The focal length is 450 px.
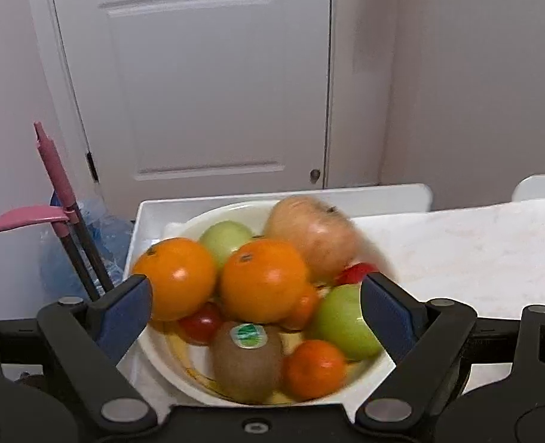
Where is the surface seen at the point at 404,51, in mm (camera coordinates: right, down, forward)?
(368, -462, 1128)

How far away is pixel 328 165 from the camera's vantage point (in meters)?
1.461

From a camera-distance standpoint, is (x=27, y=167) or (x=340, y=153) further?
(x=340, y=153)

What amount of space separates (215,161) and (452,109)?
2.531ft

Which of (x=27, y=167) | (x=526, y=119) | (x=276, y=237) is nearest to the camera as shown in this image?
(x=276, y=237)

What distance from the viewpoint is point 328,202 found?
16.01 inches

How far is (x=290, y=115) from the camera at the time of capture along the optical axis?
131.9 centimetres

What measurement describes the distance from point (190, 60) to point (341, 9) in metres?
0.444

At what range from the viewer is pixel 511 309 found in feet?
1.108

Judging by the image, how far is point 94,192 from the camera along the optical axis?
143.0cm

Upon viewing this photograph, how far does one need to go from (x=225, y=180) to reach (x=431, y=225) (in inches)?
43.33

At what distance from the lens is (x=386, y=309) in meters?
0.123

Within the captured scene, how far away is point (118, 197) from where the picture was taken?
147.1cm

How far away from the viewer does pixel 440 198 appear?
1.036 metres

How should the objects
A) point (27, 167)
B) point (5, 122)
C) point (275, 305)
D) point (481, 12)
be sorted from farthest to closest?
point (27, 167) > point (5, 122) > point (481, 12) > point (275, 305)

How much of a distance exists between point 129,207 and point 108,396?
151.7 cm

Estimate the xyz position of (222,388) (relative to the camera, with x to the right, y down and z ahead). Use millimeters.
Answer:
(-31, 108, 273)

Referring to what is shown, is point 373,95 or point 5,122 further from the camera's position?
point 373,95

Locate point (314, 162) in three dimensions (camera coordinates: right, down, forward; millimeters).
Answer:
(136, -192, 1446)

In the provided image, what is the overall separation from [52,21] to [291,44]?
2.227 feet

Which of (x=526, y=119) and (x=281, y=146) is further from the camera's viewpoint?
(x=281, y=146)

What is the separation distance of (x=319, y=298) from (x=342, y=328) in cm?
3.9

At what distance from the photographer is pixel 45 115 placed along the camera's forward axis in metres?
1.133
